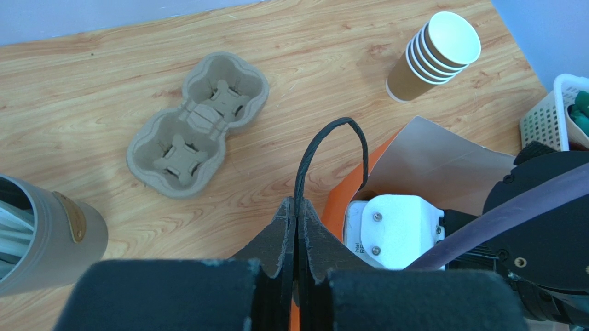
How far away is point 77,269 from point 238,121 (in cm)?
25.1

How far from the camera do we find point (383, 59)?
570mm

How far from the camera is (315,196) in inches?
18.24

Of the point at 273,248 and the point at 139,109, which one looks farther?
the point at 139,109

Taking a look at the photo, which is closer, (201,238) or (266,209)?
(201,238)

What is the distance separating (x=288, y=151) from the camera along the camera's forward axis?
47.4 centimetres

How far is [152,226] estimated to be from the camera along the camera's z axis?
1.308 feet

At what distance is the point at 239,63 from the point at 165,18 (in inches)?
7.02

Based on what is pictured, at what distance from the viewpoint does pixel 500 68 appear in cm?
64.0

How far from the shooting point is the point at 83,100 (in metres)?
0.422

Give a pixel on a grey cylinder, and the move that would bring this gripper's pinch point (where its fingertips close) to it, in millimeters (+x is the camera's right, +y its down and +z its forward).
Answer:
(41, 234), offset (-212, 36, 96)

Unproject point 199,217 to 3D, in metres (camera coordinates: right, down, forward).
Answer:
(-0.138, 0.068, 0.417)

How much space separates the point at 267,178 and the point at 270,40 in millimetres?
249

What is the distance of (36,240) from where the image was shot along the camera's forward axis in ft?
0.784

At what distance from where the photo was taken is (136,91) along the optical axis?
1.453 ft

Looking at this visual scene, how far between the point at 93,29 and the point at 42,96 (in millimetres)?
128

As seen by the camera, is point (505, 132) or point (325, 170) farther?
point (505, 132)

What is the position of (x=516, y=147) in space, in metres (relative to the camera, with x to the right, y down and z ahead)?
(0.434, -0.042, 0.588)
